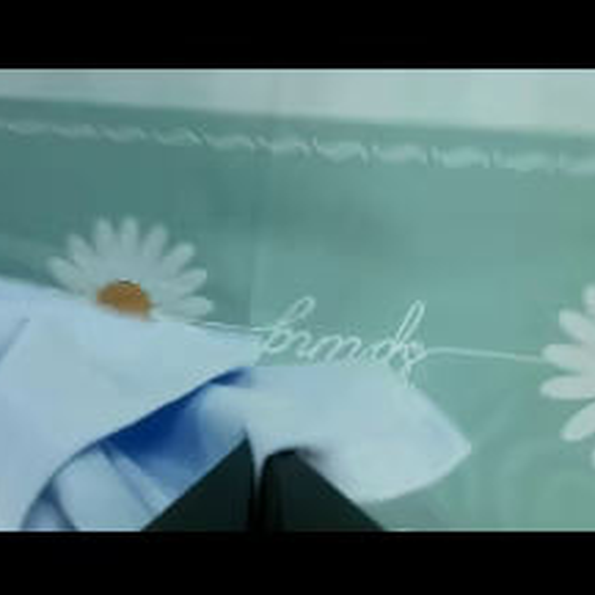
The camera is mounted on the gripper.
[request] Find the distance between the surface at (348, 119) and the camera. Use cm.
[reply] approx. 41.4 centimetres
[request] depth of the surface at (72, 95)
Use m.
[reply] approx. 0.433 metres
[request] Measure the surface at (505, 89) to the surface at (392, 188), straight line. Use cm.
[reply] approx. 8.7 centimetres
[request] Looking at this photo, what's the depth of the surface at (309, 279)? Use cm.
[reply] approx. 41.2 centimetres
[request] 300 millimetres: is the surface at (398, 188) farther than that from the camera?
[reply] yes
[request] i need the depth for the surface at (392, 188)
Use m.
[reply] approx. 0.409 metres
